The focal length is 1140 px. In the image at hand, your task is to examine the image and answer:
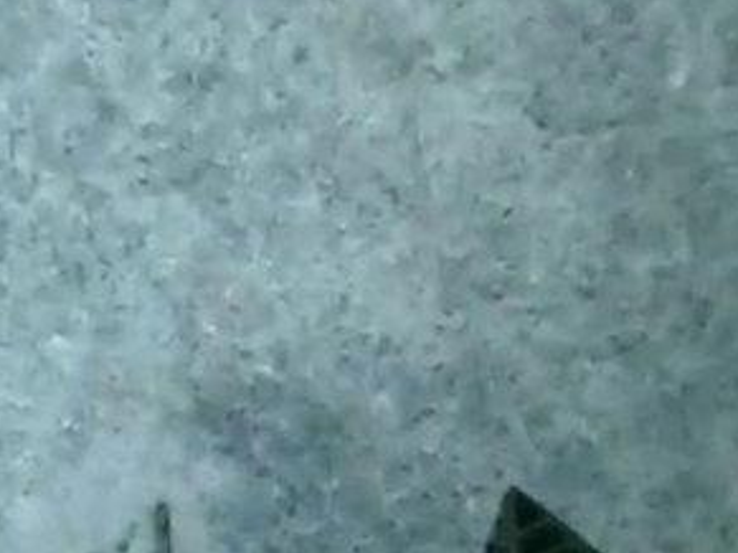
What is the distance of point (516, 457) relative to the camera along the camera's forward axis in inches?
5.71

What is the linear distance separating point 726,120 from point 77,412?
0.087 meters

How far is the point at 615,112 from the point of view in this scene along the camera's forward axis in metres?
0.141

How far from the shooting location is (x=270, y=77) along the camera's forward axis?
0.454 feet

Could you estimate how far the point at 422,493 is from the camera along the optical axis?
145 mm

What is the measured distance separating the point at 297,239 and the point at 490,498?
0.041 metres

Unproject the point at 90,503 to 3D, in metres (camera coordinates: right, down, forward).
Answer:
(-0.036, 0.029, 0.143)

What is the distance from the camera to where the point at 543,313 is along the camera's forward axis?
5.64 inches

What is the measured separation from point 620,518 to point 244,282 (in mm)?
57

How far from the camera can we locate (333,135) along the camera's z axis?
140 mm

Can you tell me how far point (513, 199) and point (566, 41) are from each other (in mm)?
19

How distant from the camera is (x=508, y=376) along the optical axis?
144 mm

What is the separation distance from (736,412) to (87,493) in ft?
0.272

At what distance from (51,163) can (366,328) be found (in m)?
0.043

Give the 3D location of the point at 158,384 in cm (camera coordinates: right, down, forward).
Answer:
(-2.6, 1.3, 14.2)

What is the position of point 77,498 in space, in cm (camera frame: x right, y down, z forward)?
(-3.7, 2.8, 14.3)

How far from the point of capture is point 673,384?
145mm

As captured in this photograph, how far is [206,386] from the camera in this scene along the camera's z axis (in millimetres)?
142
